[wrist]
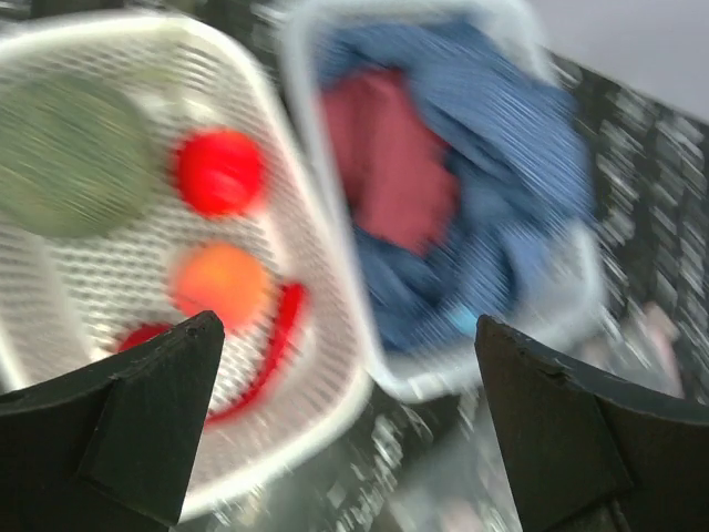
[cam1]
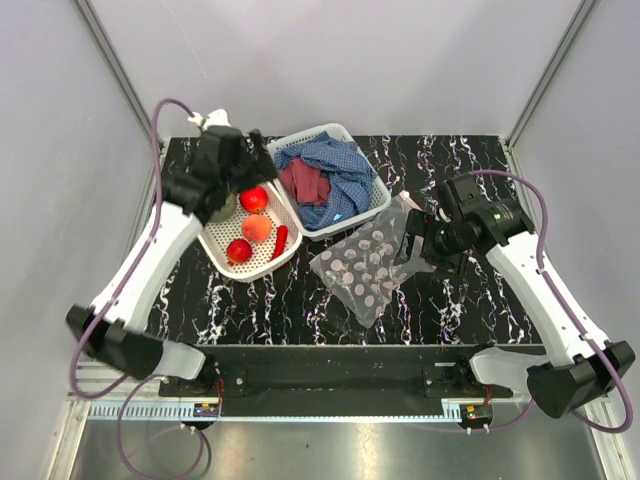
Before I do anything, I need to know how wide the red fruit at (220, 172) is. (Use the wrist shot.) around 3.0 inches
